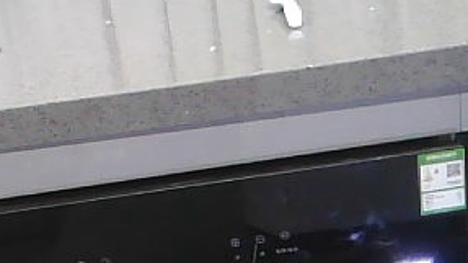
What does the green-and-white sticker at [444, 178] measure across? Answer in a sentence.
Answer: The width of the green-and-white sticker at [444, 178] is 45mm.
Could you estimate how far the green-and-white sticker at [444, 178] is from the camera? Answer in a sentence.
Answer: The green-and-white sticker at [444, 178] sits 780mm from the camera.
